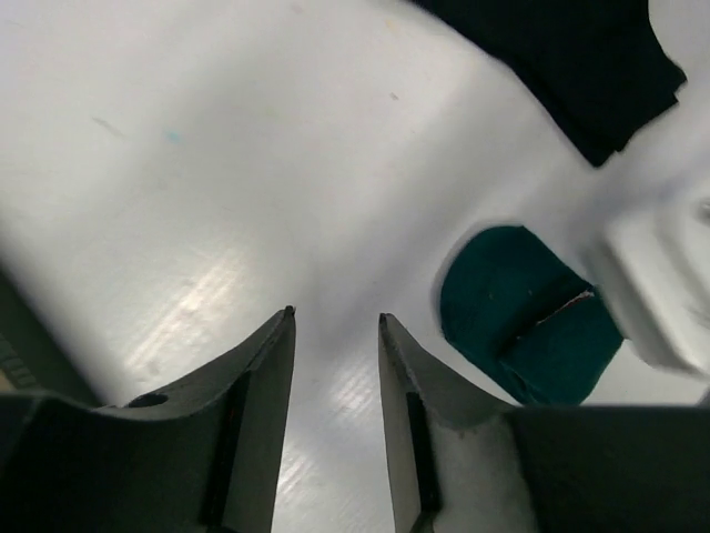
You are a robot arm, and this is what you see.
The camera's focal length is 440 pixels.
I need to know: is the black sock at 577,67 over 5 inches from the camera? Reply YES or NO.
YES
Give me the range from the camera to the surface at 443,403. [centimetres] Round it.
7 centimetres
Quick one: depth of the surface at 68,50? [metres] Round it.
0.23 metres
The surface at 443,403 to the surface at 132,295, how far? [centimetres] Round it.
21 centimetres
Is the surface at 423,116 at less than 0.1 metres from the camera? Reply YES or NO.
NO
